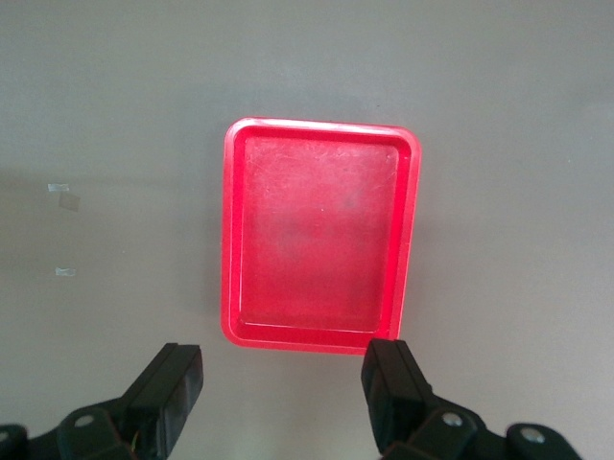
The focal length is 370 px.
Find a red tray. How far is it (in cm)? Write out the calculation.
Pixel: (320, 194)
Opposite edges: (309, 350), (324, 123)
Apparent span = √((324 - 309)² + (350 - 123)²) = 227 px
True span ≈ 33.0 cm
Distance from the camera = focal length · true span / apparent span = 370 · 33.0 / 227 = 53.8 cm
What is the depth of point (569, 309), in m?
0.56
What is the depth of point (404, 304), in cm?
56.8
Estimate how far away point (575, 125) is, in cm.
51.0
